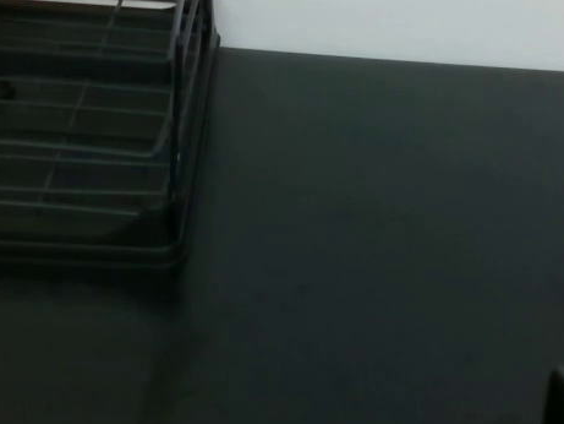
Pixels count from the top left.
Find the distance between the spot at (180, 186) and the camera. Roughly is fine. Around 45 cm.
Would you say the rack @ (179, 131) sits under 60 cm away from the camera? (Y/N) Y
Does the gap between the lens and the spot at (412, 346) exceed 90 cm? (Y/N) N
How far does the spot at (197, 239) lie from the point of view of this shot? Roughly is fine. Looks like 46 cm.
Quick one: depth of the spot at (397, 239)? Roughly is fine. That's 48 cm.
